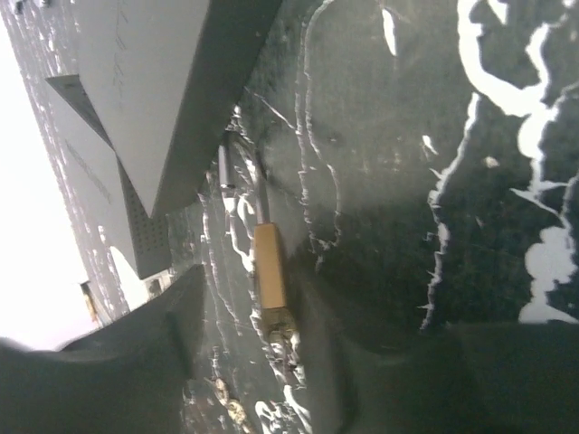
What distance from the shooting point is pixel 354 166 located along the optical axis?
117 mm

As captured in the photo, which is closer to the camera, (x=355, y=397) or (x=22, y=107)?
(x=355, y=397)

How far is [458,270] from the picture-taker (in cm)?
10.2

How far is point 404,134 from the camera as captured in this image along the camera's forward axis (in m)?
0.101

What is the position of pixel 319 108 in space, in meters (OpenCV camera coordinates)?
(0.009, -0.033, 0.120)

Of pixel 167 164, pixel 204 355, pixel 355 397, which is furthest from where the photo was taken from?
pixel 204 355

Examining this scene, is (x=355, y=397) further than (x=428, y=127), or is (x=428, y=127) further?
(x=428, y=127)

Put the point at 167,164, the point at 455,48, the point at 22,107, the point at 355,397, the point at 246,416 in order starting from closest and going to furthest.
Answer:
the point at 355,397 < the point at 455,48 < the point at 167,164 < the point at 246,416 < the point at 22,107

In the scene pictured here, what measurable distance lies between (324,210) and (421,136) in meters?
0.044

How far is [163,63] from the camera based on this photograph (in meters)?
0.133

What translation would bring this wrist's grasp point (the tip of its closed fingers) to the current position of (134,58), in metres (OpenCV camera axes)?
(-0.040, -0.082, 0.003)

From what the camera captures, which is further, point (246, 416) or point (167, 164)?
point (246, 416)

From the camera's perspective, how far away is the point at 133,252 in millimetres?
251

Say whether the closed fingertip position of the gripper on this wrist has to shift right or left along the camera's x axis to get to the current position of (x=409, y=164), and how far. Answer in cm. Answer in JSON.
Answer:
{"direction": "right", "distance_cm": 5.1}

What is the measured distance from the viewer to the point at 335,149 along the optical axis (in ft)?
0.394

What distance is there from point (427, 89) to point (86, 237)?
22.96 inches

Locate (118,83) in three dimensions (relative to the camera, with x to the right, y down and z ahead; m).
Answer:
(-0.079, -0.061, 0.174)

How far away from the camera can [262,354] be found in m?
0.208

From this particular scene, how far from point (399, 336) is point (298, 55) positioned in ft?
0.277

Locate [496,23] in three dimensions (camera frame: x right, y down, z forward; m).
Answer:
(0.039, -0.037, 0.078)

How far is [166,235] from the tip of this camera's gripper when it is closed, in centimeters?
13.0

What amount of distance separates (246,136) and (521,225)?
100 mm

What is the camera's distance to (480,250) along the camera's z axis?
0.312 ft

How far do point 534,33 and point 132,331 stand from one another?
0.096 meters

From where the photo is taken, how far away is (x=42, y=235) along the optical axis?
69.7cm

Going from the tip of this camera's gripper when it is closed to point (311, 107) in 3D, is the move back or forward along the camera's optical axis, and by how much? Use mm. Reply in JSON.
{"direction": "back", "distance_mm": 26}

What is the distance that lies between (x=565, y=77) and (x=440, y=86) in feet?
0.076
